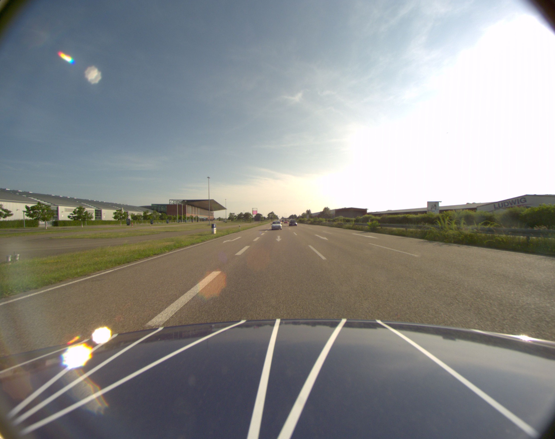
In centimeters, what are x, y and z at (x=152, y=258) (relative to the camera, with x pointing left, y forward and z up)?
(594, 919, -175)

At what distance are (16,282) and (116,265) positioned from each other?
2390 mm

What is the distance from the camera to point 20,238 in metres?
25.8

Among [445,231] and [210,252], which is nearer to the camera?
[210,252]

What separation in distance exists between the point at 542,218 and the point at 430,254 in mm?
25313

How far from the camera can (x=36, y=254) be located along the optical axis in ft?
51.2

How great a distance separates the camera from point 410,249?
957cm

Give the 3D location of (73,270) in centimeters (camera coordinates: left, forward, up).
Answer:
(766, 726, -182)

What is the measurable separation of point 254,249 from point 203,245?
473 centimetres

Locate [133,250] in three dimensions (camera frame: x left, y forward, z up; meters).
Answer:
(8.50, 11.41, -1.70)

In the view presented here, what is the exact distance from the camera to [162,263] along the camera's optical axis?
8226 millimetres

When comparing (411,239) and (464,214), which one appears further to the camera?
(464,214)

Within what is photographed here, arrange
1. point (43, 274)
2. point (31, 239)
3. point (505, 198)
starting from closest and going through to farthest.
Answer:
point (43, 274)
point (31, 239)
point (505, 198)

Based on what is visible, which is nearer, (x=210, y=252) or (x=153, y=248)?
(x=210, y=252)

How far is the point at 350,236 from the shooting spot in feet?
56.3

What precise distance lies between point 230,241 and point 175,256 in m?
6.41

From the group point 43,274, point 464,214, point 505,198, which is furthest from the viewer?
point 505,198

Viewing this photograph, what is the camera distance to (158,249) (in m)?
12.3

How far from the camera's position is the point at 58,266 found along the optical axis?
816 cm

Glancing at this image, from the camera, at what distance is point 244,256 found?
914cm

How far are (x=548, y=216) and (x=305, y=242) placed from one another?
27.9m

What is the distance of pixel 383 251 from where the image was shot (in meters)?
9.32

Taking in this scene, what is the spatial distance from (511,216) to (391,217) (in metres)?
31.2
